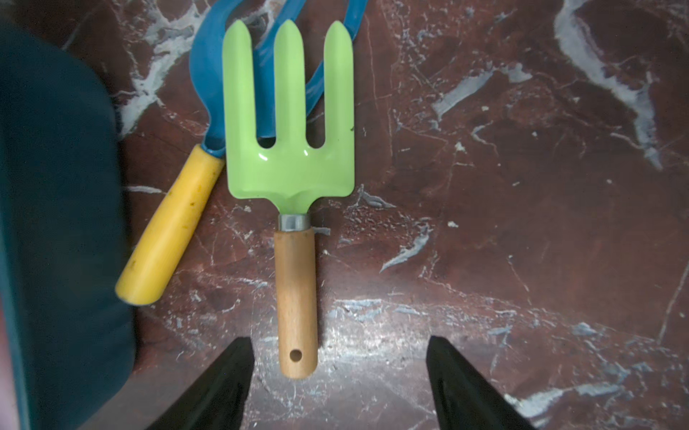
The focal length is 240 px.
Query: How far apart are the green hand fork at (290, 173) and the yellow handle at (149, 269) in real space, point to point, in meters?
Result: 0.101 meters
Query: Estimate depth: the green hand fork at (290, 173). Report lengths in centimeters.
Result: 13.7 centimeters
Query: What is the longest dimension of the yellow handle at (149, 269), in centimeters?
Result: 9.8 centimeters
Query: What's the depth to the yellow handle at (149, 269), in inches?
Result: 5.7 inches
